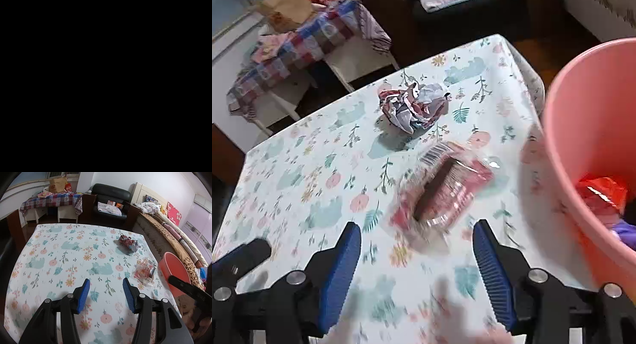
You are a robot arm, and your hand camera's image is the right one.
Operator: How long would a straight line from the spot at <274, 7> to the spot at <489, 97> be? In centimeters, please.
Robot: 174.6
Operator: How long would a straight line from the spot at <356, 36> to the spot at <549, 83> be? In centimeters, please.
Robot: 98.7
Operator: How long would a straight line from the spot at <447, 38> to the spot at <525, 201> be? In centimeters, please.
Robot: 118.8
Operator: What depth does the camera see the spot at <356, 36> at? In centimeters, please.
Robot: 123.4
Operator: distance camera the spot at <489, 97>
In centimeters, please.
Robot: 26.0
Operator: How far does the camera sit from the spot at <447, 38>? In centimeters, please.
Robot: 116.1
